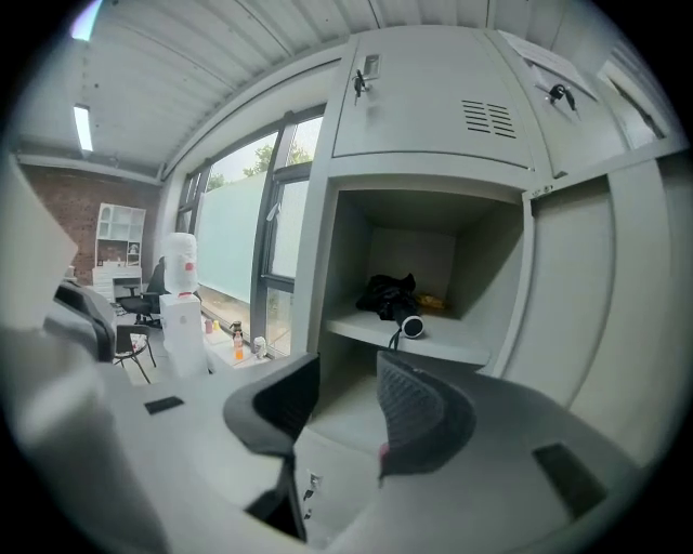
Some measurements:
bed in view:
NO
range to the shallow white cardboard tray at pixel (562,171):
not in frame
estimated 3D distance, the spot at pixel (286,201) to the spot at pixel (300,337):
118.8 centimeters
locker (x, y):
(429,251)
